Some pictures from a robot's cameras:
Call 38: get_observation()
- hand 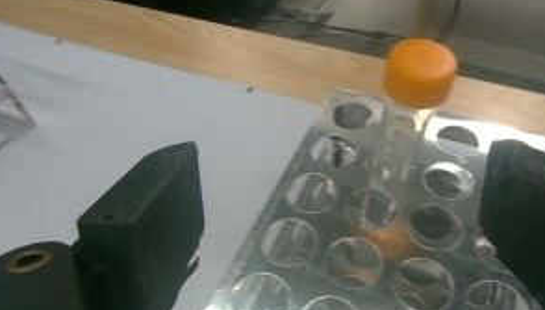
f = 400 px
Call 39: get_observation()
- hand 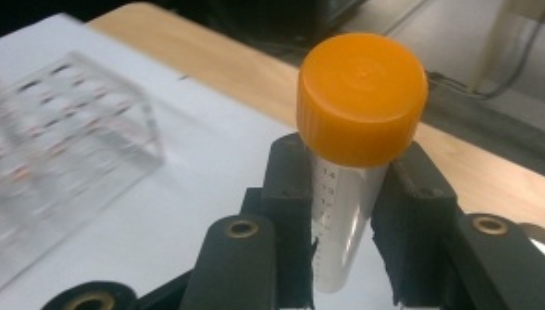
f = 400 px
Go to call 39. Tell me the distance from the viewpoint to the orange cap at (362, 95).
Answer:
56 mm
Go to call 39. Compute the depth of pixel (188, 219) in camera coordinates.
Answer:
300 mm
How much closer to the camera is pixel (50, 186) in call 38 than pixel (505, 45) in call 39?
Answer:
1156 mm
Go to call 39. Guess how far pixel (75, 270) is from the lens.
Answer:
275 mm
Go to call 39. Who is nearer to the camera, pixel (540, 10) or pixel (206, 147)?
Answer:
pixel (206, 147)
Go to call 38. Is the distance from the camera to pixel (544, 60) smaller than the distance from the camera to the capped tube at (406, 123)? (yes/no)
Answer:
no
